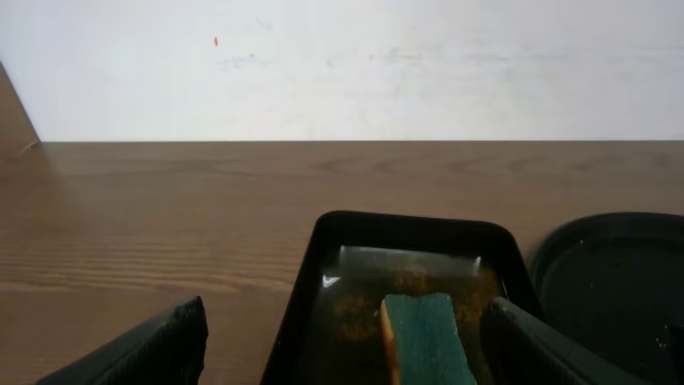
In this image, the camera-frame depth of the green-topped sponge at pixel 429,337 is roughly 0.239 m.
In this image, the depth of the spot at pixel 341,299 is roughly 0.306 m.
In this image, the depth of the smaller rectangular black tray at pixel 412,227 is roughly 0.345 m.
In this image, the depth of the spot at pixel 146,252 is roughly 0.363 m.
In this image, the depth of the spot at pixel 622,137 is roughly 0.602 m.
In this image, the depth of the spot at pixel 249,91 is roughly 0.553 m.
